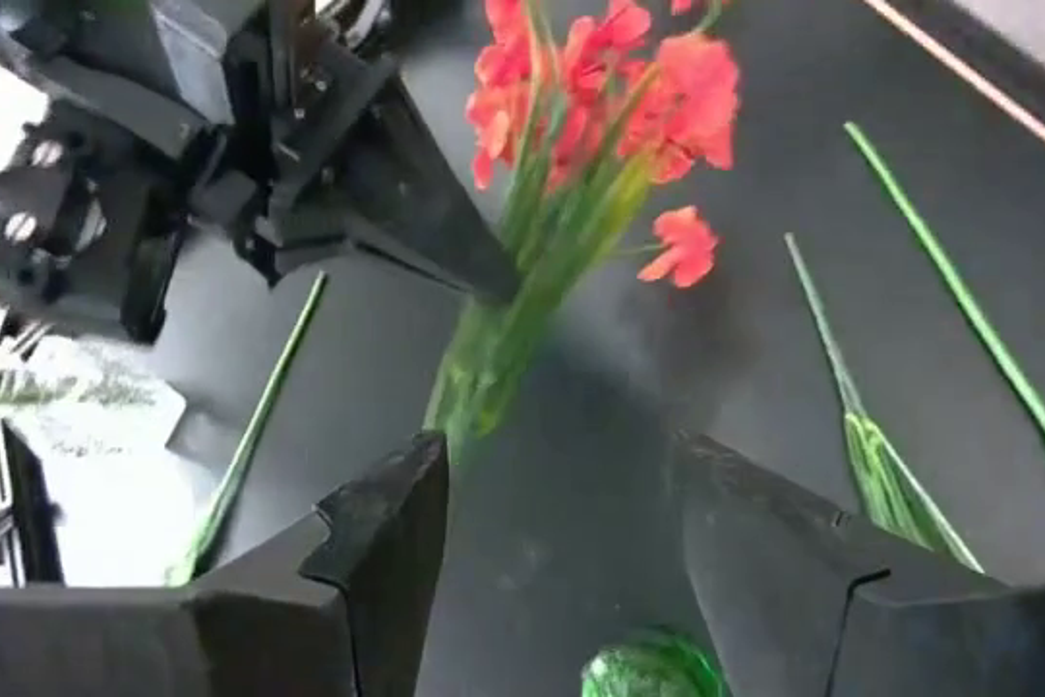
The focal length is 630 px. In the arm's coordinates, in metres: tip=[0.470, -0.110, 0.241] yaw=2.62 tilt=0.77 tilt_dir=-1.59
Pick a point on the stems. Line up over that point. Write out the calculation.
Stems: pixel (515, 320)
Where the gripper would land: (732, 519)
Gap right in the picture ≈ -0.048 m
Gap up in the picture ≈ 0.062 m
Picture right, in the arm's axes = (cos(yaw), sin(yaw)) = (cos(2.62), sin(2.62)) = (-0.867, 0.498)
Picture up, in the arm's axes = (-sin(yaw), cos(yaw)) = (-0.498, -0.867)
Move = gap right · picture right + gap up · picture up = -0.048 · (-0.867, 0.498) + 0.062 · (-0.498, -0.867) = (0.011, -0.078) m
Goal = tip + move = (0.470, -0.110) + (0.011, -0.078) = (0.481, -0.188) m
Length of the move = √(0.011² + (-0.078)²) = 0.079 m
Already lined up (within 0.02 m)? 0.079 ≥ 0.02, so no
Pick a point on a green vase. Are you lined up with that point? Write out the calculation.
Green vase: pixel (651, 666)
Where the gripper would land: (732, 519)
Gap right in the picture ≈ -0.035 m
Gap up in the picture ≈ -0.064 m
Picture right, in the arm's axes = (cos(yaw), sin(yaw)) = (cos(2.62), sin(2.62)) = (-0.867, 0.498)
Picture up, in the arm's axes = (-sin(yaw), cos(yaw)) = (-0.498, -0.867)
Move = gap right · picture right + gap up · picture up = -0.035 · (-0.867, 0.498) + (-0.064) · (-0.498, -0.867) = (0.062, 0.038) m
Goal = tip + move = (0.470, -0.110) + (0.062, 0.038) = (0.532, -0.072) m
Length of the move = √(0.062² + 0.038²) = 0.073 m
Lined up (within 0.02 m)? 0.073 ≥ 0.02, so no
